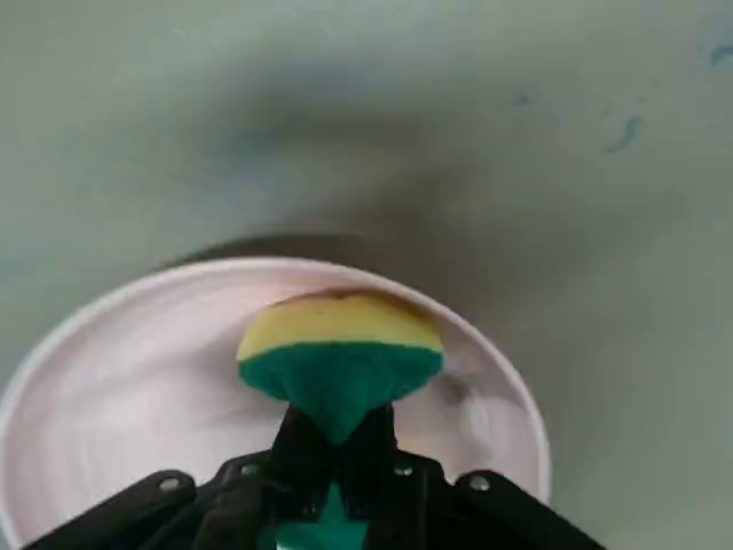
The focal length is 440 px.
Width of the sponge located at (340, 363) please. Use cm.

5.3

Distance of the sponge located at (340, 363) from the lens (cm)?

13.2

